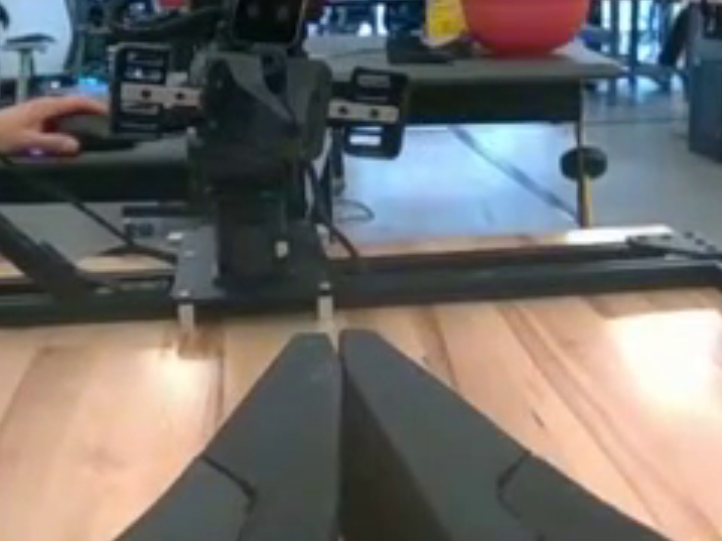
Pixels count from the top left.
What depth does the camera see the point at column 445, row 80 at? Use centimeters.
105.2
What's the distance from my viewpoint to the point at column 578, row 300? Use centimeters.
79.3
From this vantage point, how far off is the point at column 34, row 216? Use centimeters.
109.9
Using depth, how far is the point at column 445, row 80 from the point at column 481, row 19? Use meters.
0.140
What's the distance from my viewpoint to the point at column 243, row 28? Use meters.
0.600
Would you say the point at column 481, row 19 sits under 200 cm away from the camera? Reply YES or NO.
YES.
